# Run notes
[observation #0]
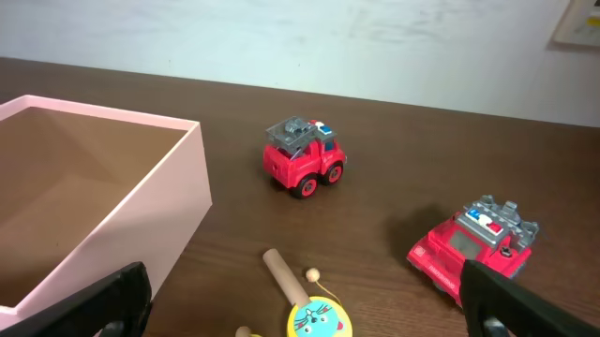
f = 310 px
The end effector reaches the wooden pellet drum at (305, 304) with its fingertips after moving 0.6 centimetres to the right, 13.0 centimetres down and 10.4 centimetres forward.
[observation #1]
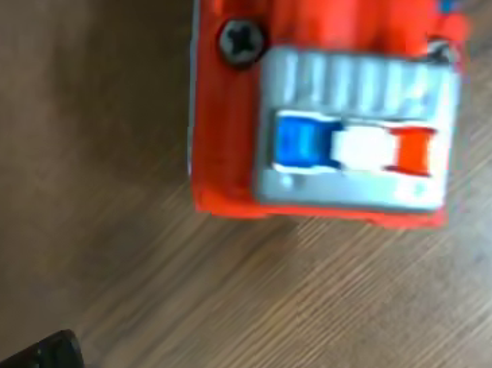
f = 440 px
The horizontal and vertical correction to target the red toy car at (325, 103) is 0.5 centimetres to the right and 5.6 centimetres up.
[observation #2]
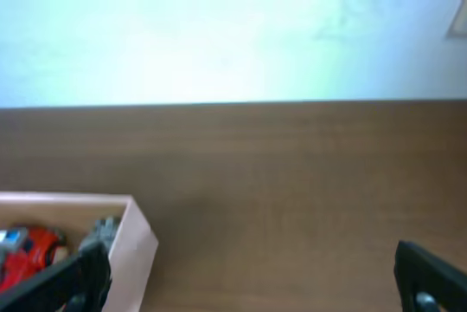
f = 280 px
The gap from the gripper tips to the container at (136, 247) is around 26.3 centimetres.
